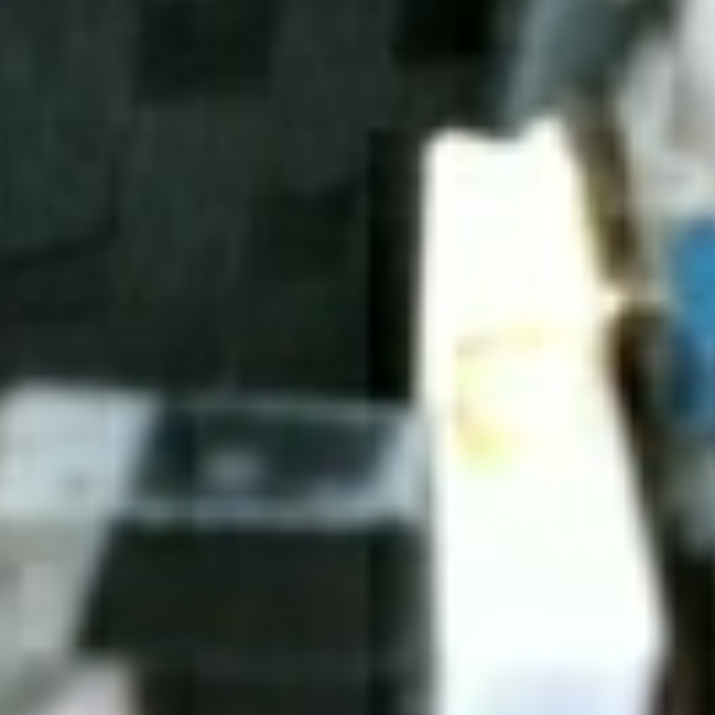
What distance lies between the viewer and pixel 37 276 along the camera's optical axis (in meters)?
0.397

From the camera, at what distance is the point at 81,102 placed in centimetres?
37.5

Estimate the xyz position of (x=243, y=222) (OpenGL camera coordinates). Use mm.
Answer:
(-29, 35, -422)

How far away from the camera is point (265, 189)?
0.419 meters

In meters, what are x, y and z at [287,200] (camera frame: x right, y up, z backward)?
(-0.018, 0.041, -0.425)

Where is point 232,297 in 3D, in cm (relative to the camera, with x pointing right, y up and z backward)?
(-3.3, 1.6, -43.5)

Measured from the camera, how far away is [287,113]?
1.340 feet

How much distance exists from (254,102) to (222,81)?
1.2cm

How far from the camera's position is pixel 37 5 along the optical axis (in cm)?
35.5

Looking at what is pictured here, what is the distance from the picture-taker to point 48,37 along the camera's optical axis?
36.1 cm

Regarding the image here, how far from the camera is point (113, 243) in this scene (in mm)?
404

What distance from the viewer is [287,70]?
15.76 inches

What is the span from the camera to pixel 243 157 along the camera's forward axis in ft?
1.344

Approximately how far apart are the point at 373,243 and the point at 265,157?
2.02 inches
